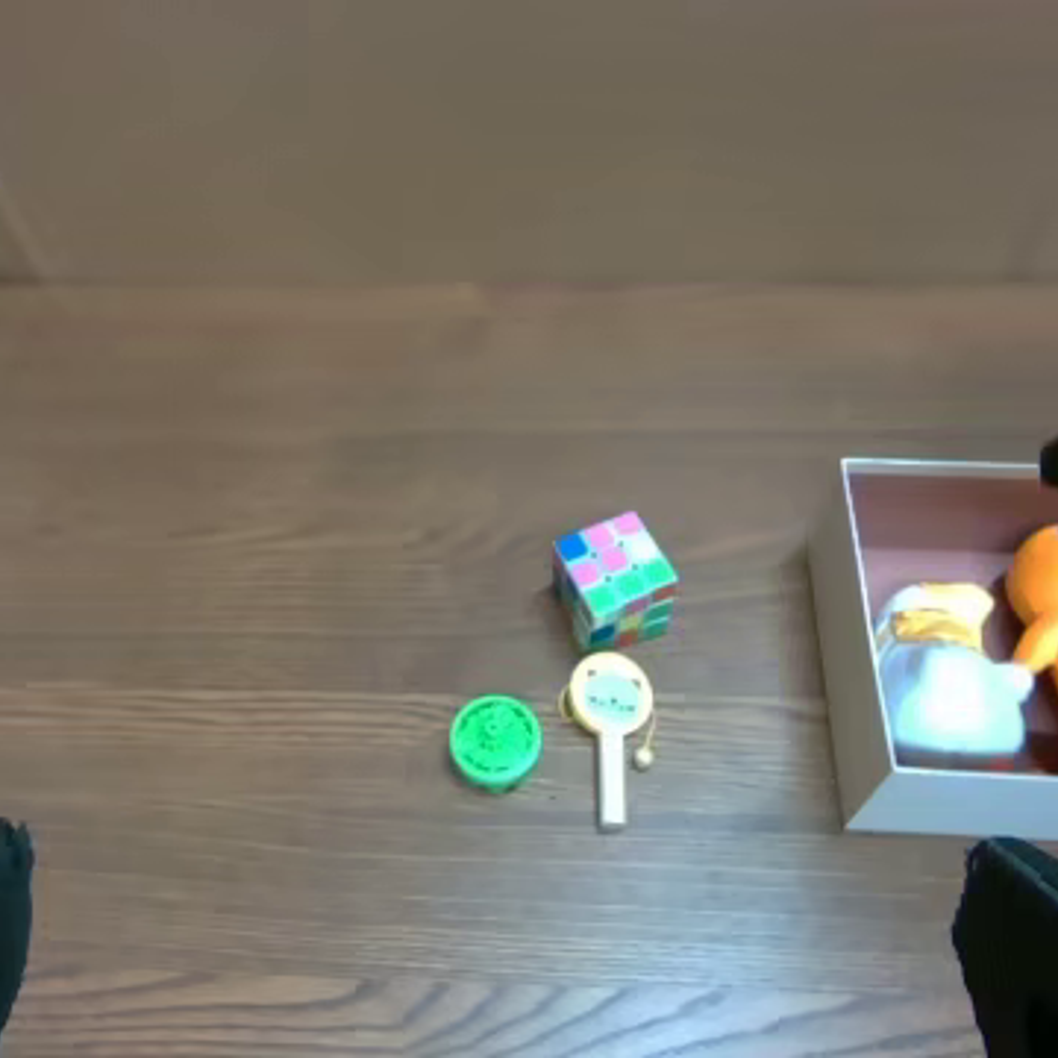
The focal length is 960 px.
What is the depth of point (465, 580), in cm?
62.7
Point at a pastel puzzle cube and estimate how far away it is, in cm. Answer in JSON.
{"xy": [618, 583], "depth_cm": 55.6}
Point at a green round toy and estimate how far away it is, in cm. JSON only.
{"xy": [492, 730], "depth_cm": 54.5}
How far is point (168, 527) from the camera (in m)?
0.66
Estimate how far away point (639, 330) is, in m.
0.75
